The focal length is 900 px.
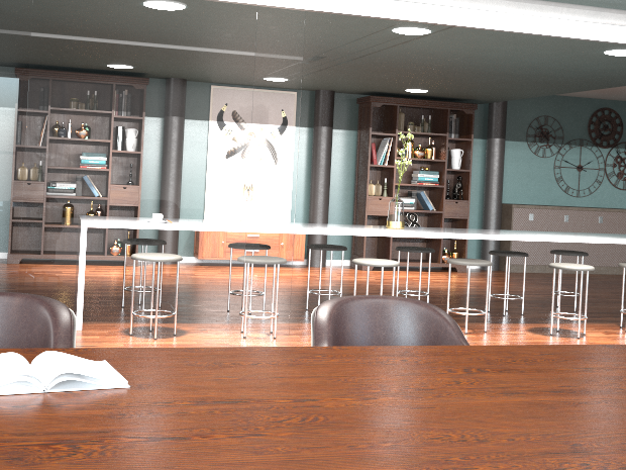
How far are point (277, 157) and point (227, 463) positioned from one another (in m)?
3.22

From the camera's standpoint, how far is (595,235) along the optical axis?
723 cm

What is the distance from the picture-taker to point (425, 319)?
2420mm

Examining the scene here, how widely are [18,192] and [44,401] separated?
2.76m

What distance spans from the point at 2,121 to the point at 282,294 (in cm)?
153

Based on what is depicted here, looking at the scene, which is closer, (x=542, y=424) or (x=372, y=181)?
(x=542, y=424)

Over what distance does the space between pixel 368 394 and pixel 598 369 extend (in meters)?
0.60

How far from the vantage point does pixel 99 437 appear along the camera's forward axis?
128 centimetres

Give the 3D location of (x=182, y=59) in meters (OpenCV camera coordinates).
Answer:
(-0.61, -0.83, 4.17)

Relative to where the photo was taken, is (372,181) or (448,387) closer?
(448,387)

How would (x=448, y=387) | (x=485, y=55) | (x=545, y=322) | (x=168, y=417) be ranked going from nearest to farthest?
(x=168, y=417)
(x=448, y=387)
(x=485, y=55)
(x=545, y=322)

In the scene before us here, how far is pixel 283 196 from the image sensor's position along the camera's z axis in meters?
4.37

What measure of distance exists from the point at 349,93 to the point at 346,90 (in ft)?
1.22

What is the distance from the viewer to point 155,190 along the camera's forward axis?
13.7ft

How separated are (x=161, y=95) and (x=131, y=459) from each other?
3.15 meters

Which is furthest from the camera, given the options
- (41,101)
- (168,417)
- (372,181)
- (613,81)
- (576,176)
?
(576,176)

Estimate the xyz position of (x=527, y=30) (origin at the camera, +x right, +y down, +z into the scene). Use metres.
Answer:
(1.13, -1.07, 4.63)

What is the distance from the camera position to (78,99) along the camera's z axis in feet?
13.3

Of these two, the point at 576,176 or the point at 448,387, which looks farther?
the point at 576,176

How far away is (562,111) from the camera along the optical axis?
445 inches

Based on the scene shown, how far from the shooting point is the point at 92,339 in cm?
416

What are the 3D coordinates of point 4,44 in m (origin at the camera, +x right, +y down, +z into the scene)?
(-1.37, -0.84, 3.95)

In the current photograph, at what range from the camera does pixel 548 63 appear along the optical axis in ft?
22.6
